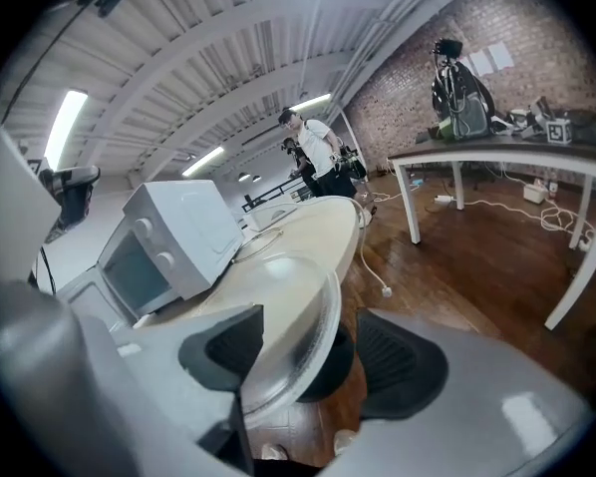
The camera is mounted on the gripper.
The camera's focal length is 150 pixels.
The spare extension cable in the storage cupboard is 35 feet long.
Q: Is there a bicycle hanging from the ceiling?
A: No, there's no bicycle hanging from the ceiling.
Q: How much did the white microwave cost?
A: I can't tell the microwave's price from the photo.
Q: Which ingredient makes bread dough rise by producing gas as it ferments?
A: Yeast
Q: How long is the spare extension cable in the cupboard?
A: 35 feet
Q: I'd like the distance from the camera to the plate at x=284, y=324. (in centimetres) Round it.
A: roughly 13 cm
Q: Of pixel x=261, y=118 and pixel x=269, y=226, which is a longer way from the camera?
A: pixel x=261, y=118
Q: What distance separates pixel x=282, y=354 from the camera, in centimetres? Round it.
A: roughly 12 cm
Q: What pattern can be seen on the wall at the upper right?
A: It has a brick pattern.
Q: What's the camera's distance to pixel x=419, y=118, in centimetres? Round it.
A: roughly 166 cm
